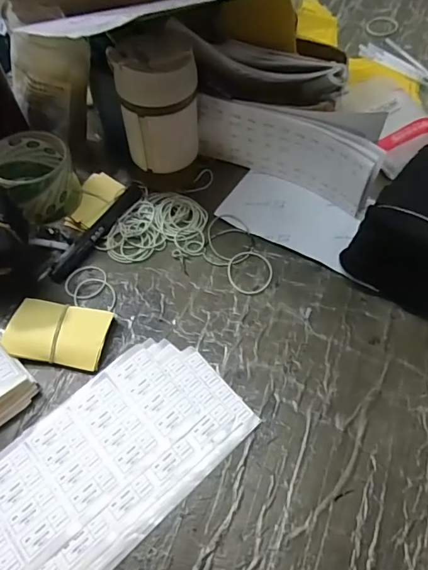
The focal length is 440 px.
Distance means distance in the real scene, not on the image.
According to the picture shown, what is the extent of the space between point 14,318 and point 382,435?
35.2 centimetres

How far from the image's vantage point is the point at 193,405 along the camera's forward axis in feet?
1.292

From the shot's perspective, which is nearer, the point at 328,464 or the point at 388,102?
the point at 328,464

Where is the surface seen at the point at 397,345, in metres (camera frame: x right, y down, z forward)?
(0.176, 0.058, 0.427)

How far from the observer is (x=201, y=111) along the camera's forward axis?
0.513 meters

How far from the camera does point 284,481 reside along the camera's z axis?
362 millimetres

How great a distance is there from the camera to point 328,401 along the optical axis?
398mm

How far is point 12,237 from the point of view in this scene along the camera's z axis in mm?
423

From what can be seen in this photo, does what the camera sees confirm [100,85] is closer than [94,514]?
No

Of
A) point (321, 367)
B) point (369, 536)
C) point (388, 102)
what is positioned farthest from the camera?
point (388, 102)

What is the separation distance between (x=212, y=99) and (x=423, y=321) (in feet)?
1.059

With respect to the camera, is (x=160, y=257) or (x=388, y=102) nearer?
(x=160, y=257)

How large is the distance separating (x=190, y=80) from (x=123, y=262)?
199 mm

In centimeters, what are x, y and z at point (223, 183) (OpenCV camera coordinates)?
(1.1, -12.4, 54.1)

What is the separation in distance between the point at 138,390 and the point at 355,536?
0.688 ft

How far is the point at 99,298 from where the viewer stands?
45.8 centimetres

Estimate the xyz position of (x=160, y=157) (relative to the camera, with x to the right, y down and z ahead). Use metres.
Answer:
(-0.058, -0.140, 0.488)

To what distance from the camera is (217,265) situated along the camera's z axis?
0.479 m

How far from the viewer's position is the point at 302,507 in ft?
1.153

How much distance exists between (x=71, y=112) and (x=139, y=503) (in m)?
0.418

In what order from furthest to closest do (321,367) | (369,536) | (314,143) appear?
(314,143), (321,367), (369,536)

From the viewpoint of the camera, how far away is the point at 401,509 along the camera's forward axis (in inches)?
13.78

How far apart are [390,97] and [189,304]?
1.309 ft
